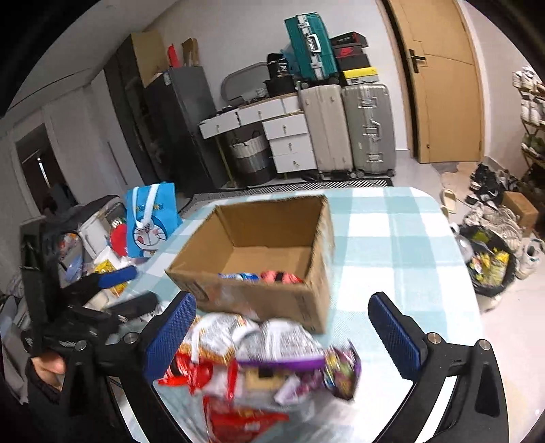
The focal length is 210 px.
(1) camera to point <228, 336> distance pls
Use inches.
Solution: 8.1 inches.
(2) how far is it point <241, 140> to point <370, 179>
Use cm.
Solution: 136.1 centimeters.
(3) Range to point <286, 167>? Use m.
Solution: 1.718 meters.
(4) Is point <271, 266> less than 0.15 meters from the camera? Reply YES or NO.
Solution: NO.
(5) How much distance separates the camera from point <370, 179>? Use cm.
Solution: 147.0 centimeters.
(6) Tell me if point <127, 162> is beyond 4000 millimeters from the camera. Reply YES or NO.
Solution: NO.
